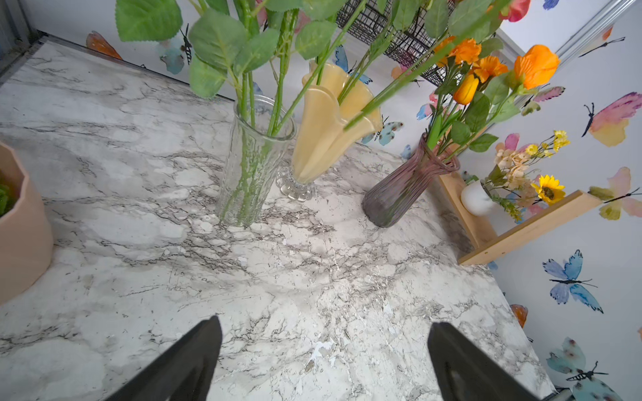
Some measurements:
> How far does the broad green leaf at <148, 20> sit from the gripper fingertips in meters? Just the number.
0.235
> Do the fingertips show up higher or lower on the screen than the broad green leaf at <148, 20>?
lower
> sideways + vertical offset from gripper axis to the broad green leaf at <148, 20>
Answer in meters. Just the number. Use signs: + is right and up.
-0.132, 0.127
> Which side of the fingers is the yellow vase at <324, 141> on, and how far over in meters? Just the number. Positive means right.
0.001
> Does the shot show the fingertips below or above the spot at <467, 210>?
below
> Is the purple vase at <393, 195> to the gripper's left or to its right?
right
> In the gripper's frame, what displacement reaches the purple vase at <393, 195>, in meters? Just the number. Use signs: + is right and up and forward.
0.150, -0.115, 0.378
